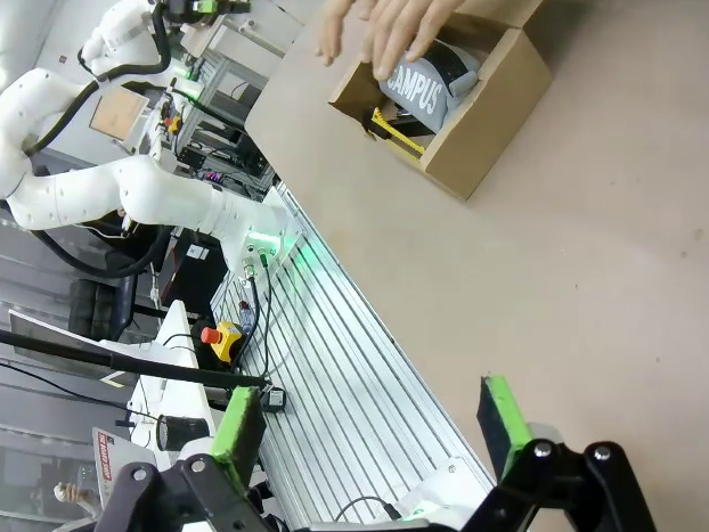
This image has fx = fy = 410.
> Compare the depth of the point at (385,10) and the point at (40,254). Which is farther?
the point at (40,254)
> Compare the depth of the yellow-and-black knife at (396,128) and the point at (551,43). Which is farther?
the yellow-and-black knife at (396,128)
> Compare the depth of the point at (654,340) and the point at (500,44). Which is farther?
the point at (500,44)
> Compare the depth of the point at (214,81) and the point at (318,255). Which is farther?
the point at (214,81)
